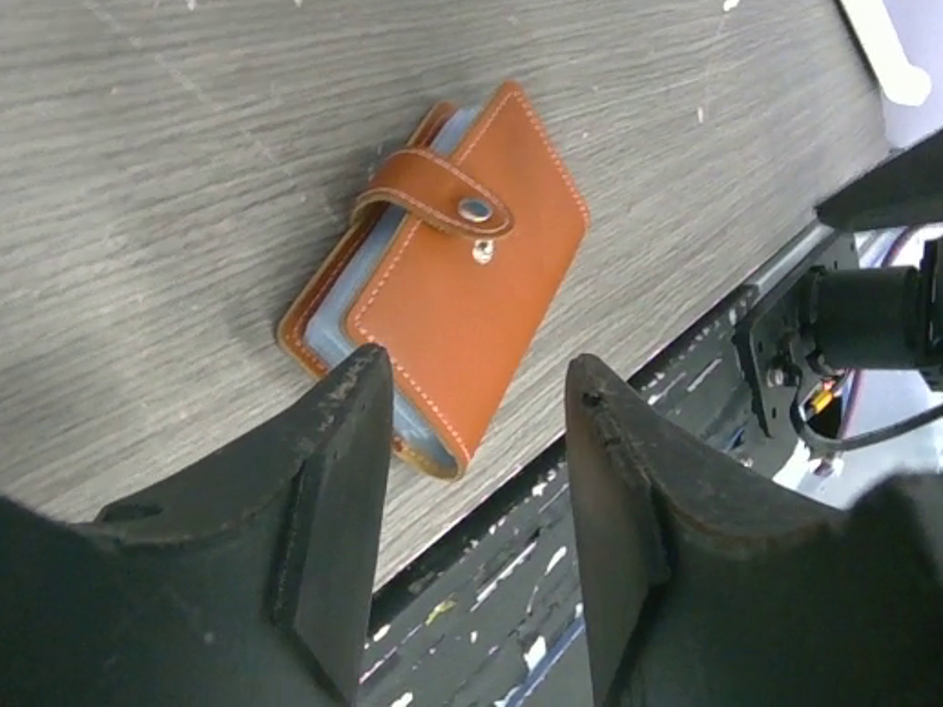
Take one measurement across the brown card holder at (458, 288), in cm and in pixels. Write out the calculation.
Physical size: about 6.9 cm
Opposite edges: (355, 206), (539, 322)
Size in the image = sqrt((539 - 355)^2 + (322 - 206)^2) = 218 px
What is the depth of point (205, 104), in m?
0.202
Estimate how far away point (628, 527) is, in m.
0.078
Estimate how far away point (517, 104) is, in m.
0.249
